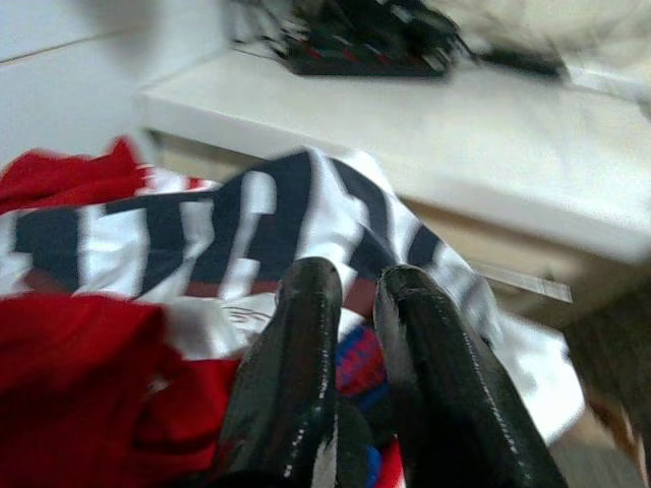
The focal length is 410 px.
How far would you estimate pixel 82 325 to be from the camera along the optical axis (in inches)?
6.52

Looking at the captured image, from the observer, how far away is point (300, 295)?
0.074m

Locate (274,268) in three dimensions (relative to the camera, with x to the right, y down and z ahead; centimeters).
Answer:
(-2.8, 1.6, 22.9)

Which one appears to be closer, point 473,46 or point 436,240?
point 436,240

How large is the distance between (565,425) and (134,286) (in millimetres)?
227

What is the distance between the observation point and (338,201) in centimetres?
24.5

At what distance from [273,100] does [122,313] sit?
32.6cm

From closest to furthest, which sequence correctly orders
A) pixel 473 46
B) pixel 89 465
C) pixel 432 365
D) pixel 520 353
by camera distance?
pixel 432 365 → pixel 89 465 → pixel 520 353 → pixel 473 46

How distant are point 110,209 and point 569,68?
0.787 m

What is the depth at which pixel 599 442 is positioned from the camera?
0.205m

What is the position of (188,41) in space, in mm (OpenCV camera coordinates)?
(-148, -216, 446)

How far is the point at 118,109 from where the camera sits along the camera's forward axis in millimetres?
361

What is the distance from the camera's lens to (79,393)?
0.155m

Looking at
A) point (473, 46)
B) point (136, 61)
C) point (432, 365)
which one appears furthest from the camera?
point (473, 46)

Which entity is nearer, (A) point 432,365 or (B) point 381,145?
(A) point 432,365

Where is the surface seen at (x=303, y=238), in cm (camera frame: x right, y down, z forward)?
(-1.2, -0.1, 23.6)

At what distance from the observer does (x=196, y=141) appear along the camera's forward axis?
0.430m

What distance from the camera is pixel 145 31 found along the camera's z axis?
367 millimetres

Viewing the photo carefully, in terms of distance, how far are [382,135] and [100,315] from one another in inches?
12.62

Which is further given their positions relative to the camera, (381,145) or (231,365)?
(381,145)

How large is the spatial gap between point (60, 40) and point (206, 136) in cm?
15.2

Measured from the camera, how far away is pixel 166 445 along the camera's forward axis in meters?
0.160

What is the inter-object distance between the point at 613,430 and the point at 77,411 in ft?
0.829
